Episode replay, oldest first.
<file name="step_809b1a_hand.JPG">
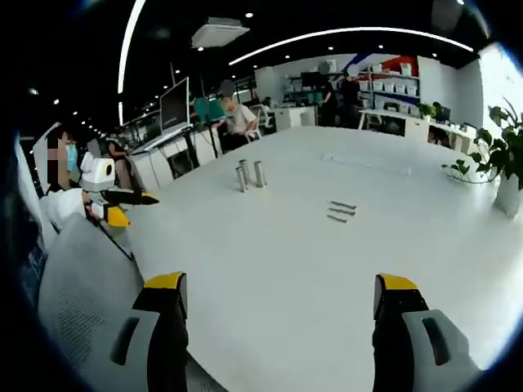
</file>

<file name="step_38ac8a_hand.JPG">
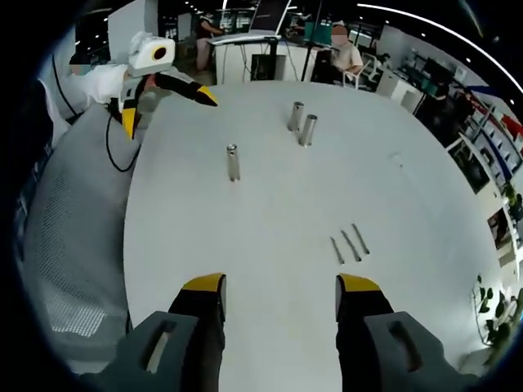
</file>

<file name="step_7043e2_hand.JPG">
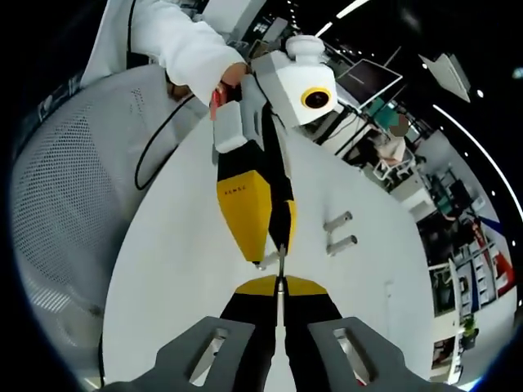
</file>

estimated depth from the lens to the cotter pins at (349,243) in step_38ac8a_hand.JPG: 8.7 inches
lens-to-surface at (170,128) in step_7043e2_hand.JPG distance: 9.9 inches
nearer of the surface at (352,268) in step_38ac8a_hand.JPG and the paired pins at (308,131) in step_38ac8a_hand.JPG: the surface at (352,268) in step_38ac8a_hand.JPG
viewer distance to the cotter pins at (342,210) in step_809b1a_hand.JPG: 11.1 inches
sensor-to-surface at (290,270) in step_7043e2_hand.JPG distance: 10.4 inches
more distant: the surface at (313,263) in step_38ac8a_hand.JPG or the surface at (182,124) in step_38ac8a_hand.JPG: the surface at (182,124) in step_38ac8a_hand.JPG
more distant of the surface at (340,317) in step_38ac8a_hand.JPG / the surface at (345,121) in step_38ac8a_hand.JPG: the surface at (345,121) in step_38ac8a_hand.JPG
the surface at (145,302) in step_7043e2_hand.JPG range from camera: 5.5 inches
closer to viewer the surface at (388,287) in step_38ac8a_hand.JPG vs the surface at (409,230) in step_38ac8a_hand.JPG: the surface at (388,287) in step_38ac8a_hand.JPG
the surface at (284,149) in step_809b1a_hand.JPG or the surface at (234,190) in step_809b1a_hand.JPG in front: the surface at (234,190) in step_809b1a_hand.JPG
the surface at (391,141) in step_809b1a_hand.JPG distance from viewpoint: 22.4 inches
